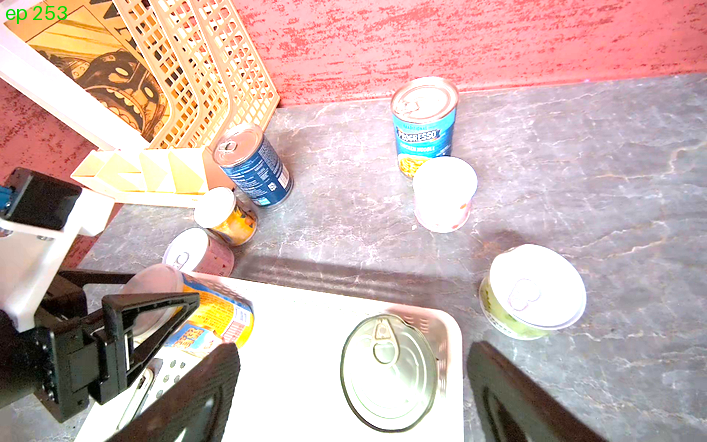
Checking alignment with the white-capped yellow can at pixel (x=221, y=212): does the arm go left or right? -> Left, no doubt.
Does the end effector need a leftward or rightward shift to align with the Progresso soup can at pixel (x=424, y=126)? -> Right, no doubt.
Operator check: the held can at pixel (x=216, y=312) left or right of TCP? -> Should be left.
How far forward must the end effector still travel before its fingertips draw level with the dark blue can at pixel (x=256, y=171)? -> It's 310 millimeters.
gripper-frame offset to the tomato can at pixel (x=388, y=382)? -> 28 millimeters to the right, 98 millimeters down and 51 millimeters forward to get there.
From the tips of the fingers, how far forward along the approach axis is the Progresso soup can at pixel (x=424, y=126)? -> Looks like 263 millimeters.
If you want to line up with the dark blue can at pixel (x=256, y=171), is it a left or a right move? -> Left.
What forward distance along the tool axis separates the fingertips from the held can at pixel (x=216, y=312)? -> Still 144 millimeters.
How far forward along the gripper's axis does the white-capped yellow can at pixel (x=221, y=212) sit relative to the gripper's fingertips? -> 270 millimeters ahead.
